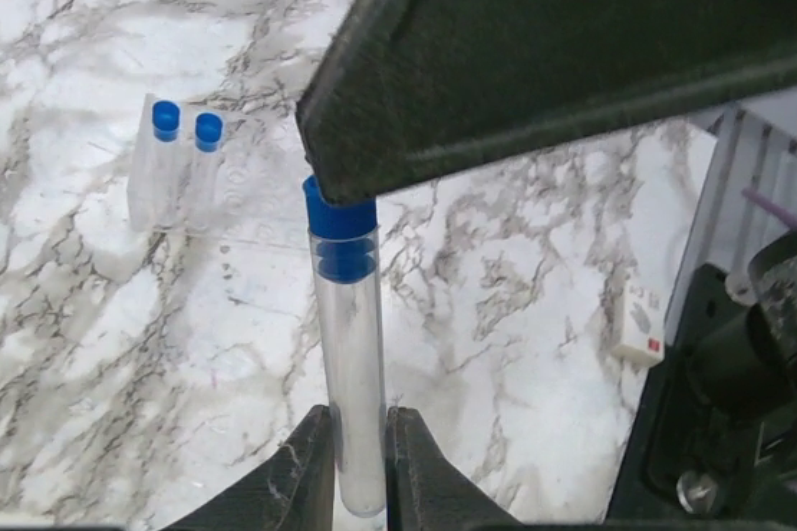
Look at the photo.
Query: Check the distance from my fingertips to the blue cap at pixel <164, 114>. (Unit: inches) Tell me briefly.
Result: 8.7 inches in a straight line.
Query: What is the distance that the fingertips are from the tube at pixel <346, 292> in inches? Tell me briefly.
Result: Looks like 1.7 inches.
